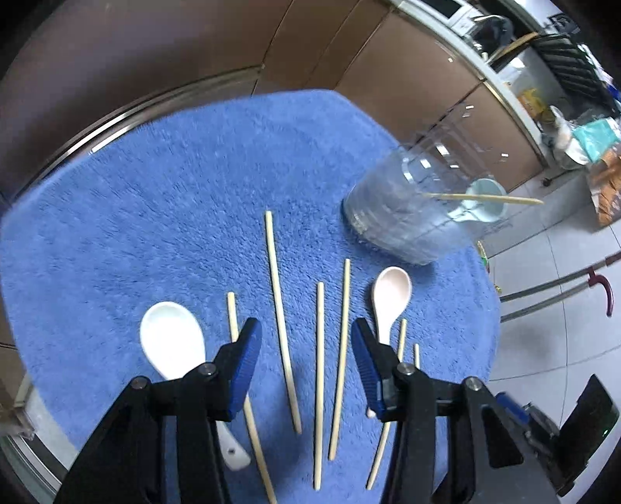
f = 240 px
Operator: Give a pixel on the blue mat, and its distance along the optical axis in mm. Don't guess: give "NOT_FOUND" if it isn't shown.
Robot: (155,194), 173 millimetres
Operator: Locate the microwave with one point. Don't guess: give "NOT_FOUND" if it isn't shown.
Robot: NOT_FOUND
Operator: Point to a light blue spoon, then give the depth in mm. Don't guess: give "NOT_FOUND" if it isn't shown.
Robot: (486,211), 174 millimetres
